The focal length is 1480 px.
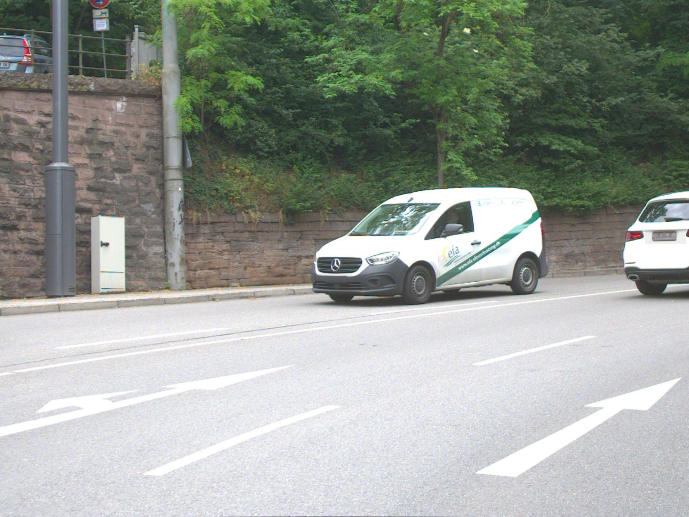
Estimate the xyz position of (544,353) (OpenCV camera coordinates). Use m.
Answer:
(2.06, 0.98, 15.30)

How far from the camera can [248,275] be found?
29.9 meters

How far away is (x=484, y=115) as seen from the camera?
1332 inches

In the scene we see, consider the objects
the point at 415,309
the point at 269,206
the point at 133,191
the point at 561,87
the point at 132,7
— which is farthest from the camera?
the point at 132,7

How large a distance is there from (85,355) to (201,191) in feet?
46.9

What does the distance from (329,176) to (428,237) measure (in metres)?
8.97

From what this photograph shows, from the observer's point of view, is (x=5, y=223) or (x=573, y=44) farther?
(x=573, y=44)

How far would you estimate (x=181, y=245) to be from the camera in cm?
2839

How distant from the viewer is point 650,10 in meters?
39.6

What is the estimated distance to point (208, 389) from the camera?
41.5 feet

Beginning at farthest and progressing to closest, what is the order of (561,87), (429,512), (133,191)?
(561,87) → (133,191) → (429,512)

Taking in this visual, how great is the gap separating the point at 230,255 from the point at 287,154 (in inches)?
135

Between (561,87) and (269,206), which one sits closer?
(269,206)

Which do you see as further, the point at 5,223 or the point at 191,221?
the point at 191,221

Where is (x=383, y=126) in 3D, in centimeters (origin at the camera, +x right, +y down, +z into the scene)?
(88, -302, 3405)

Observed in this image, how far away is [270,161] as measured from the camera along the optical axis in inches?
1239

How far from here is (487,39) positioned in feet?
111

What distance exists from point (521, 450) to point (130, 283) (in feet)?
58.9

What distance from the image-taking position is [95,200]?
2716 cm

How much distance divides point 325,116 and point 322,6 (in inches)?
95.6

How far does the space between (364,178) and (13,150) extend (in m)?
9.12

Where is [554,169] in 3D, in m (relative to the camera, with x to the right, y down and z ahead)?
(5.16, -2.17, 36.28)

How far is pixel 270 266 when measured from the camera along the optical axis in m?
30.4
